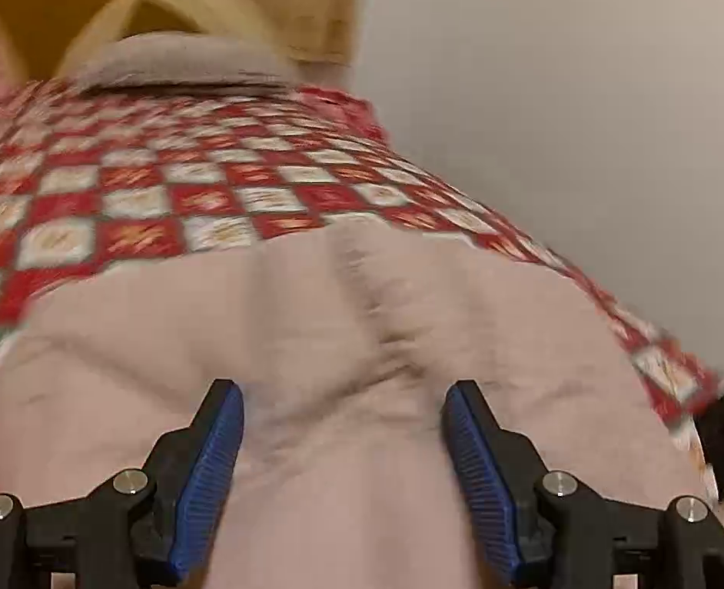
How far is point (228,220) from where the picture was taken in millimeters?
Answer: 590 mm from the camera.
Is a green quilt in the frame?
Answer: No
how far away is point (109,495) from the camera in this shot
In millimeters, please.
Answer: Close to 67 mm.
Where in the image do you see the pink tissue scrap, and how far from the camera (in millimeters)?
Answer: There isn't a pink tissue scrap in this view.
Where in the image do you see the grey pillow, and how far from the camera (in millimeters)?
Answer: (184,64), 1125 mm
